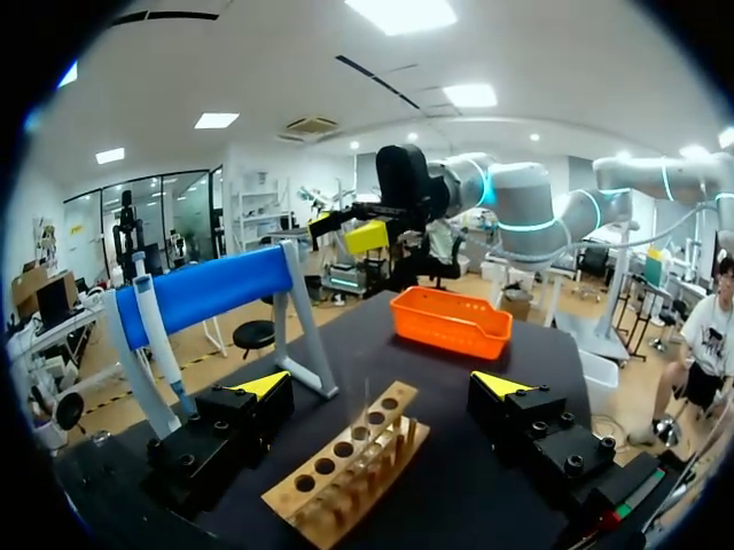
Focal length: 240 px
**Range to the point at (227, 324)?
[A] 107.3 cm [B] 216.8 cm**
B

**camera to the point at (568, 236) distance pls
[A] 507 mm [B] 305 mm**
B

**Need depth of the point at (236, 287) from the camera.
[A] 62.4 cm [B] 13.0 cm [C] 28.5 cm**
C

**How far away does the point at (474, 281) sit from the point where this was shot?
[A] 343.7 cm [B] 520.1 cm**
A

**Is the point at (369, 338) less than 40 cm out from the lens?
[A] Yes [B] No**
B

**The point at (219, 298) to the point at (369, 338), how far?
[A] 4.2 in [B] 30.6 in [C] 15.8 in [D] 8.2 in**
C

